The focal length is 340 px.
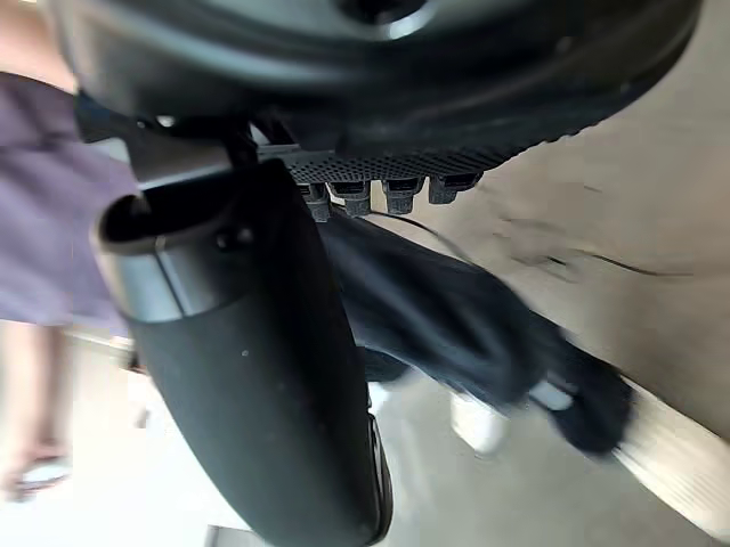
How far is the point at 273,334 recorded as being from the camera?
5.1 centimetres

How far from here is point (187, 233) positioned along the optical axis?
0.143 feet

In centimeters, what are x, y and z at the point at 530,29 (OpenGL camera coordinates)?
(1.8, 2.9, -3.9)

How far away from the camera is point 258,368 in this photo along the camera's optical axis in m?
0.05

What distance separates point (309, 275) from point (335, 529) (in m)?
0.05

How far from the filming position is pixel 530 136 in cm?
5.7

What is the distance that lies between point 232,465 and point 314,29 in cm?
6.3

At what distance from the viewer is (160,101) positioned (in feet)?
0.16

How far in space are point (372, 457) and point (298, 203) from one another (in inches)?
2.19

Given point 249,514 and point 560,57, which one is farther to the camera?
point 249,514

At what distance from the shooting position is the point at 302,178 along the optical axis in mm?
81

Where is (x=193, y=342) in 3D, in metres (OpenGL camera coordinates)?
(-0.024, -0.009, -0.048)

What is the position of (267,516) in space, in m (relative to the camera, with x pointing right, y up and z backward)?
(-0.018, -0.043, -0.062)

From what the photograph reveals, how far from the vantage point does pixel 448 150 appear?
6.8cm

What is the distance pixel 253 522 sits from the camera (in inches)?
2.50

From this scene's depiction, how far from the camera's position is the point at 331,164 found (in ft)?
0.23

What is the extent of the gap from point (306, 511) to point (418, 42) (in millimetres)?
76

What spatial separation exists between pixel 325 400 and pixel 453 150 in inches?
2.04
